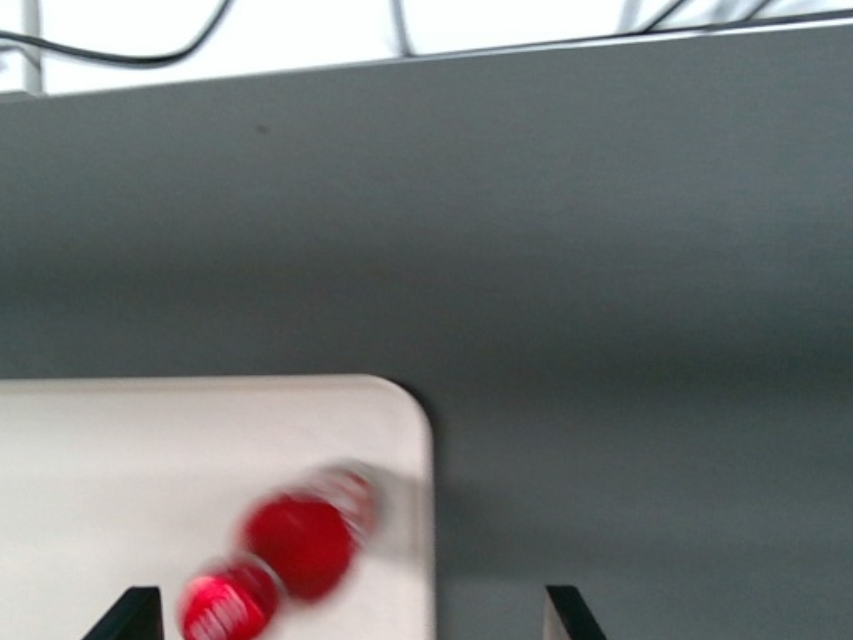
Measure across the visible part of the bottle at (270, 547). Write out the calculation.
Physical span ~ 4.2 cm
Endpoints: (249, 512), (305, 602)
Span in pixels = sqrt((305 - 249)**2 + (602 - 512)**2) = 106 px
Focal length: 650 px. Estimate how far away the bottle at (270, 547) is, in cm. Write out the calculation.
Depth = focal length * physical span / span in pixels = 650 * 4.2 / 106 = 25.8 cm
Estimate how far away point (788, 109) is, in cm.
34.8
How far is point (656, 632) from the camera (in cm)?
34.9
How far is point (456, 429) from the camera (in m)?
0.363
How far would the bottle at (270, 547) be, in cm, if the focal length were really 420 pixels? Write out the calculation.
Depth = focal length * physical span / span in pixels = 420 * 4.2 / 106 = 16.6 cm
